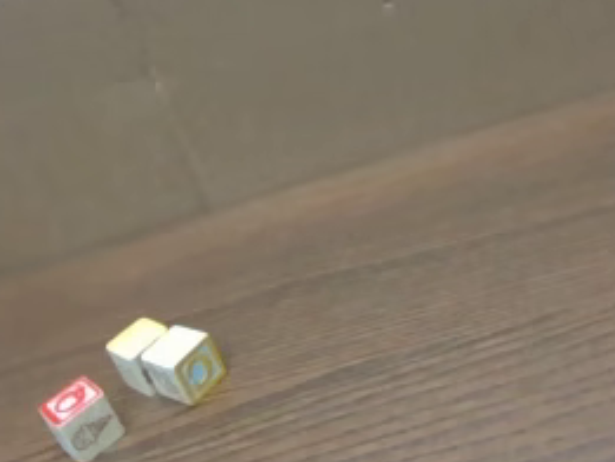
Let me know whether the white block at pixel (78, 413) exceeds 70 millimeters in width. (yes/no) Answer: No.
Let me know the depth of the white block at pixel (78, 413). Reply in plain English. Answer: About 407 millimeters.
